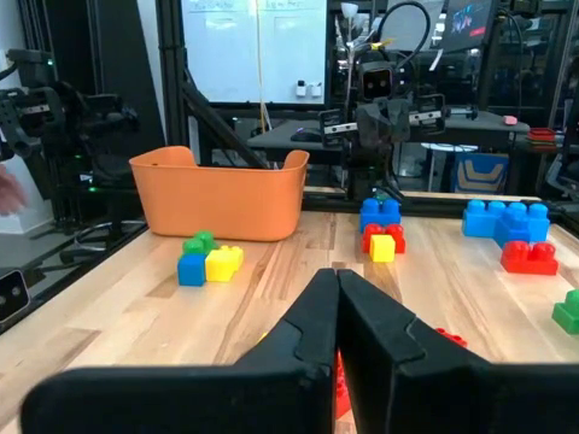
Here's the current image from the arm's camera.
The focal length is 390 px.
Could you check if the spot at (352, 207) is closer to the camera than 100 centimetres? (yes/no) Yes
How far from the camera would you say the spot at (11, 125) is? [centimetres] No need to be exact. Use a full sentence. From the lens, the spot at (11, 125) is about 75 centimetres away.
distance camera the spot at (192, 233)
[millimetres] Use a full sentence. The spot at (192, 233) lies at roughly 631 millimetres from the camera.
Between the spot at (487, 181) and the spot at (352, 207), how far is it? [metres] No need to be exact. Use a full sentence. The straight-line distance between the spot at (352, 207) and the spot at (487, 181) is 2.82 metres.
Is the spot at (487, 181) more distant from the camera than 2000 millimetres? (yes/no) Yes
